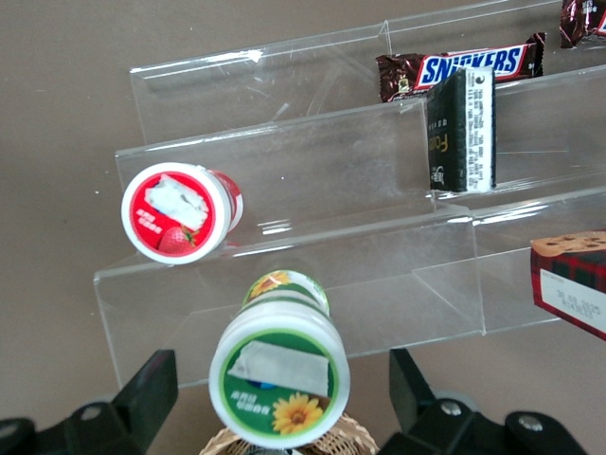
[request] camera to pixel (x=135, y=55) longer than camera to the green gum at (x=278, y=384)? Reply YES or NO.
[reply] YES
